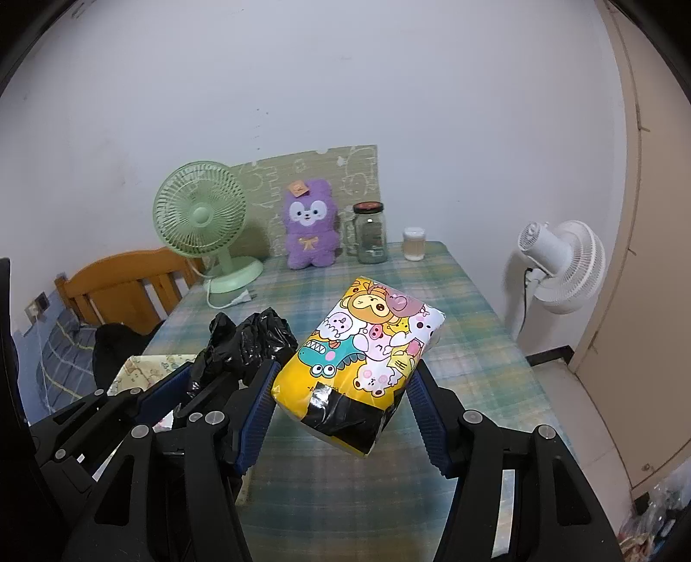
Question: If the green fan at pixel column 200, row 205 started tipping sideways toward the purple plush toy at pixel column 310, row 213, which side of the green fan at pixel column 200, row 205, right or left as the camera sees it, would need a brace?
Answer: right

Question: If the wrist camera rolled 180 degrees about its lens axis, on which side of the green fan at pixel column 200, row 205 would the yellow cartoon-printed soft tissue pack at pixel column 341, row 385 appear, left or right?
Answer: left

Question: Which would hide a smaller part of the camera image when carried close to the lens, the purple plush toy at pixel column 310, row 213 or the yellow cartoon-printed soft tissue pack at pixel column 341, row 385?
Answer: the yellow cartoon-printed soft tissue pack

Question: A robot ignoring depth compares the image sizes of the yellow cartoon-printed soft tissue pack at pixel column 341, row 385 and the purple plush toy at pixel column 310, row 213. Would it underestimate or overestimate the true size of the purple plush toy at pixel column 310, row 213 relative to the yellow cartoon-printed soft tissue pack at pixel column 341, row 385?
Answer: underestimate

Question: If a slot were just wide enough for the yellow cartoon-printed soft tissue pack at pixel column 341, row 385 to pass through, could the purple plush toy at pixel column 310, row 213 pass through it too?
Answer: no

